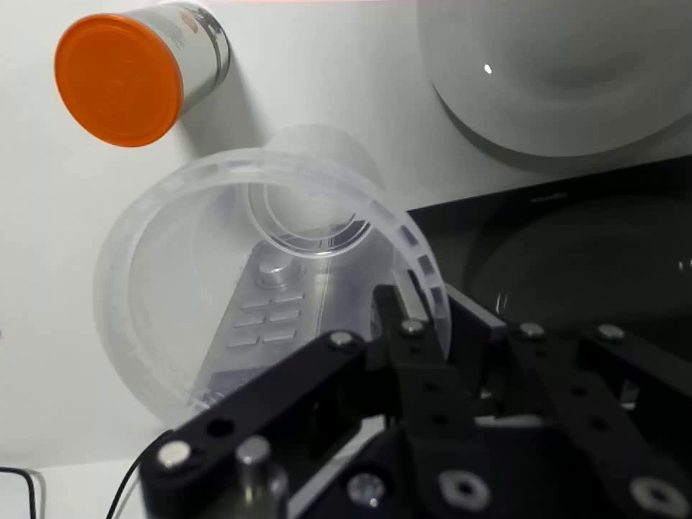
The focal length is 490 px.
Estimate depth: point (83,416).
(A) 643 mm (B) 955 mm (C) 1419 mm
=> (A)
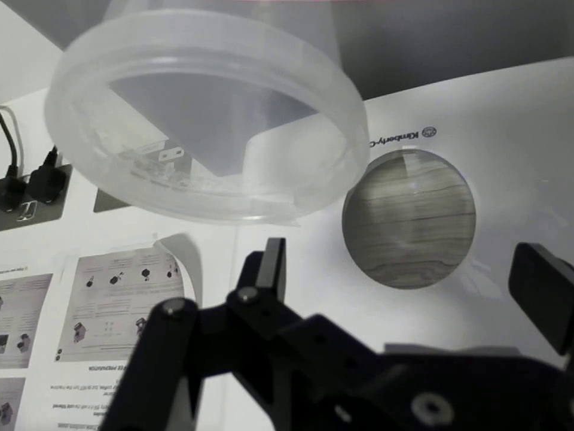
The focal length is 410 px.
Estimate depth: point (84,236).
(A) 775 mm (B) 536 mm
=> (B)
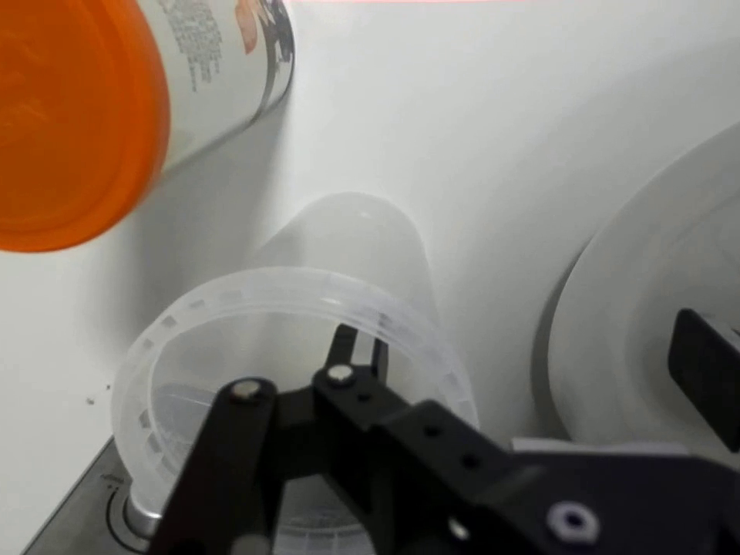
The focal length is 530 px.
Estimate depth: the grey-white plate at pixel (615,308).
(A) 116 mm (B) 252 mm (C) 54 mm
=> (B)
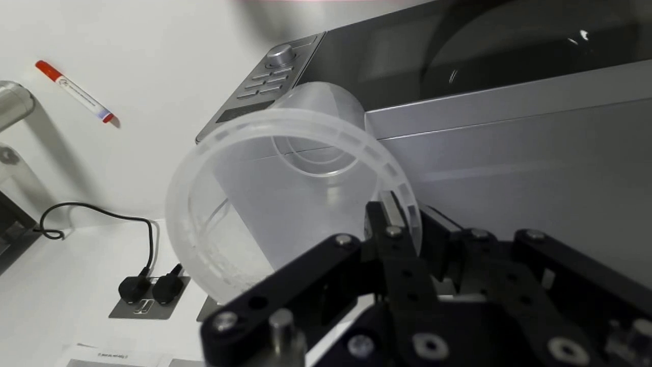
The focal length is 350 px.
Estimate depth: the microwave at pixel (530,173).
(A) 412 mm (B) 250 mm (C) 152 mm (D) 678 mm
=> (B)
